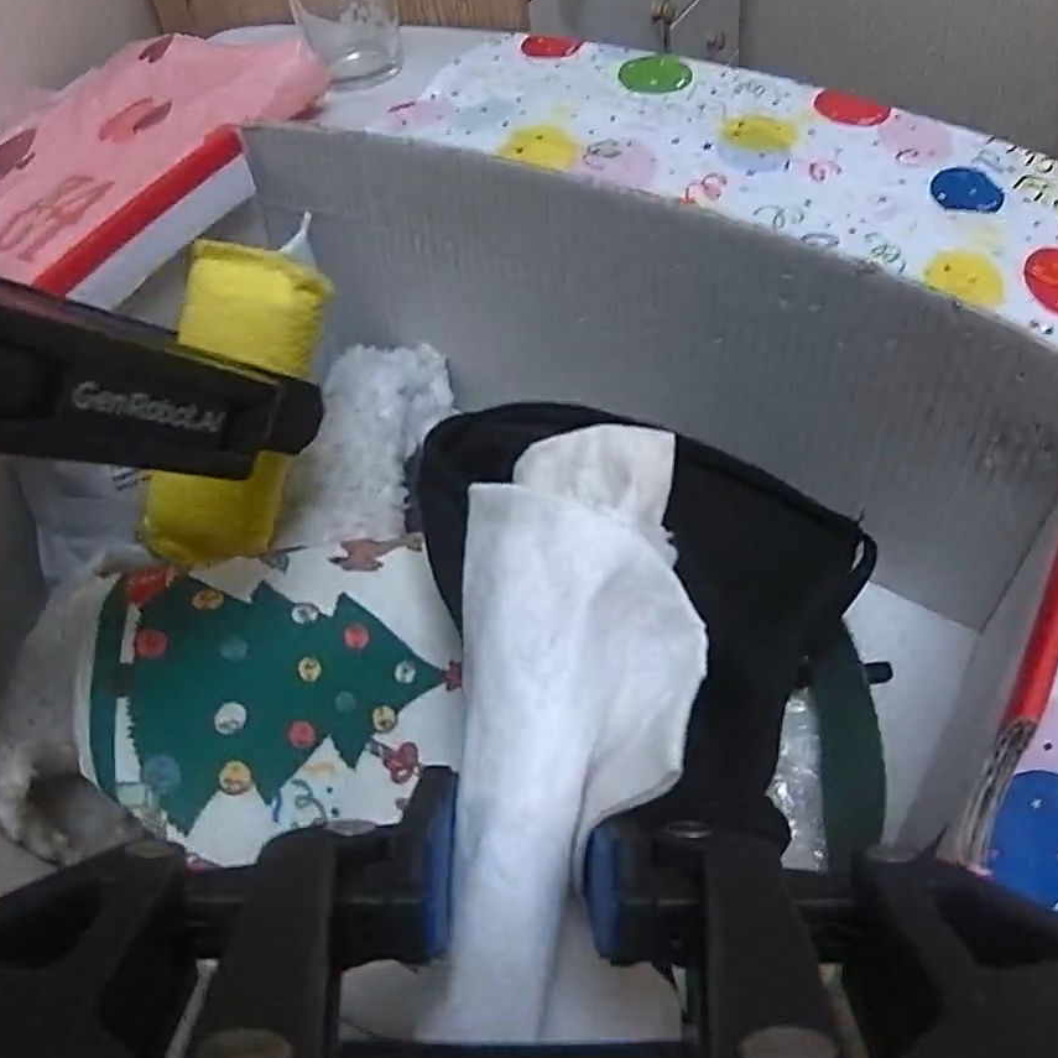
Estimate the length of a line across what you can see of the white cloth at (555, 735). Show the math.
Real span ≈ 3.3 cm
Edges: (465, 727), (682, 748)
Span in pixels = √((682 - 465)² + (748 - 727)²) = 218 px
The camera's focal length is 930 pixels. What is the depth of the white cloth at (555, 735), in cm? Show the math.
Depth = focal length × real span / span in pixels = 930 × 3.3 / 218 = 14.1 cm
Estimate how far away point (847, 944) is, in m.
0.09
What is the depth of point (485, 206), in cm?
24.7
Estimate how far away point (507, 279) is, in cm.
26.3
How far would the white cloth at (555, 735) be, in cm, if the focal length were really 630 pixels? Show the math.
Depth = focal length × real span / span in pixels = 630 × 3.3 / 218 = 9.5 cm
